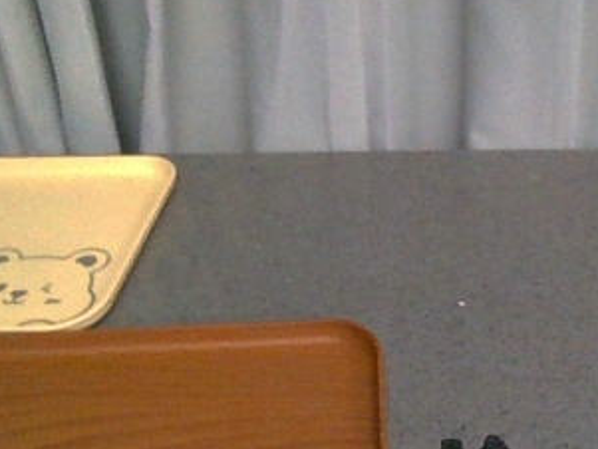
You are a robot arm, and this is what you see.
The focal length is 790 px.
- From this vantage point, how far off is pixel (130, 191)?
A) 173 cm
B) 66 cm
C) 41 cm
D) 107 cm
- B
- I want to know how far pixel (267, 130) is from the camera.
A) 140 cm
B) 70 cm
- B
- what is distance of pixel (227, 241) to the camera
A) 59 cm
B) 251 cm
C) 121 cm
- A
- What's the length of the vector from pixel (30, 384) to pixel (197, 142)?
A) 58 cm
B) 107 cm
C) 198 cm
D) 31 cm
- D
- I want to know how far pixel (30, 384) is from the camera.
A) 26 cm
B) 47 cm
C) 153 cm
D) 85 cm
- B
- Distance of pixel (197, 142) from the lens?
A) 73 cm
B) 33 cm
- A
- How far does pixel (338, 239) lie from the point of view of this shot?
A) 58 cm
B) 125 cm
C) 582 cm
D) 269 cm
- A
